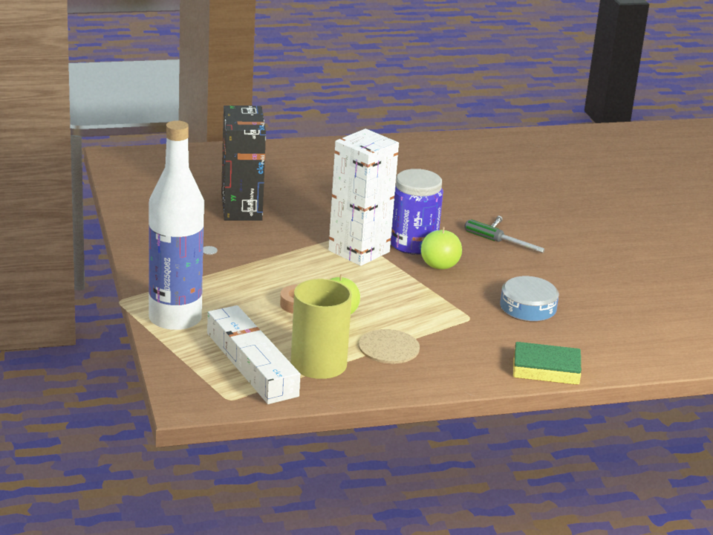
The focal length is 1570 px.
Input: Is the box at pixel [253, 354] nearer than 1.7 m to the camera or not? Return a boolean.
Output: False
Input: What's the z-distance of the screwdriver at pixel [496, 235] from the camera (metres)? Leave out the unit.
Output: 2.54
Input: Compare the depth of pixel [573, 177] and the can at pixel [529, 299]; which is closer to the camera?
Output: can at pixel [529, 299]
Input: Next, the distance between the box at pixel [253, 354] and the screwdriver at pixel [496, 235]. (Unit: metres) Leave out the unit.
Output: 0.57
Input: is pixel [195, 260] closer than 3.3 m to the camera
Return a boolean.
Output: True
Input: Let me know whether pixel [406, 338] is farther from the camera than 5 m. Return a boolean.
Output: False
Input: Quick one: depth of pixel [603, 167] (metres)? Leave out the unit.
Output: 2.83
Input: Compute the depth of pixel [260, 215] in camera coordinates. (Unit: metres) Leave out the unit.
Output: 2.56
